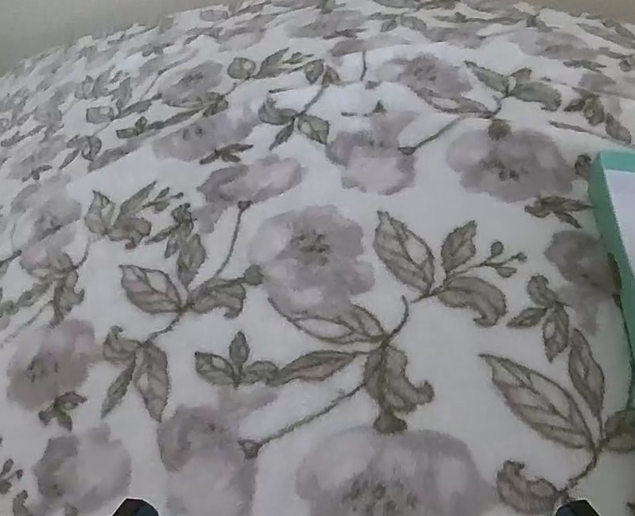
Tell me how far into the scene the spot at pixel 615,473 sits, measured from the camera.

That's 15.7 cm.

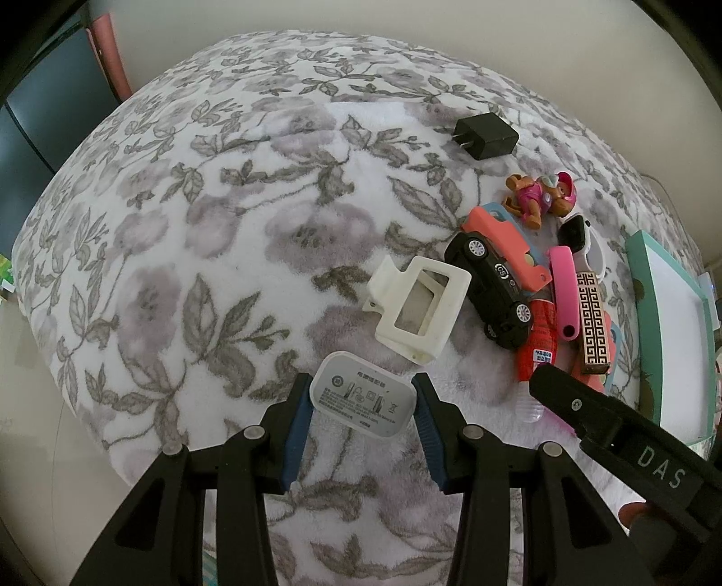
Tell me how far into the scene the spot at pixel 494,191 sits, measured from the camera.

That's 19.9 cm.

